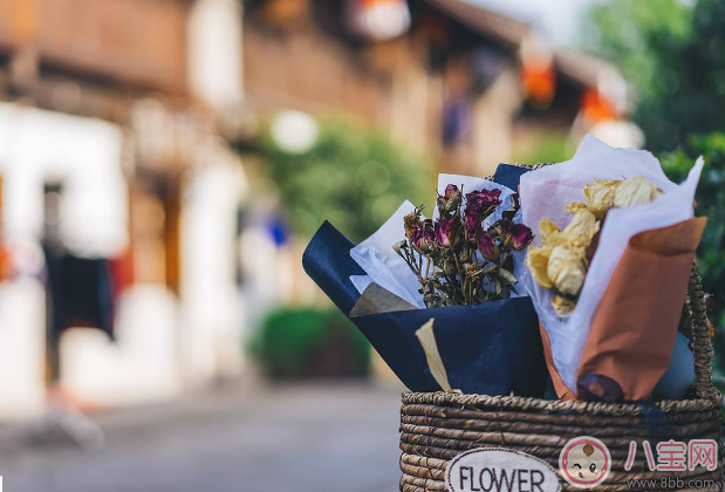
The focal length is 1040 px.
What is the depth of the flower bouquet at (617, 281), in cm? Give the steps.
Edge pixels: (596, 138), (596, 396)
True size ≈ 38.5 cm
Apparent size = 396 - 138 = 258 px
Distance from the camera = focal length · true size / apparent size = 1040 · 38.5 / 258 = 155.2 cm
